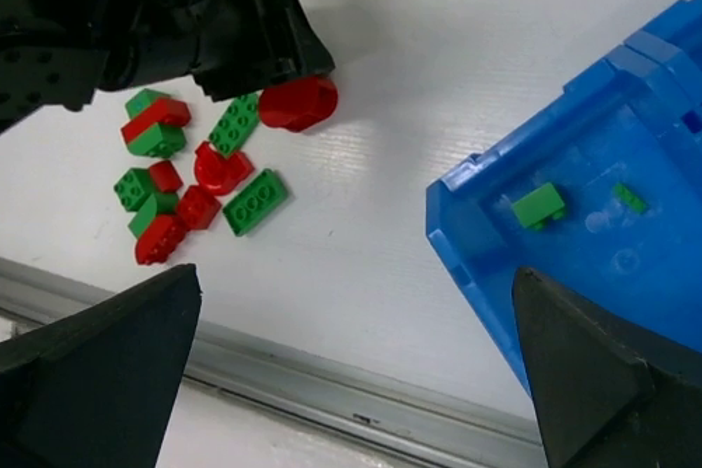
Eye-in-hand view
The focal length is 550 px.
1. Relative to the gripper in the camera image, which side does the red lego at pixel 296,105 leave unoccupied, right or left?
right
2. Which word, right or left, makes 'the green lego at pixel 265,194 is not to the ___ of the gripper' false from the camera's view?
left
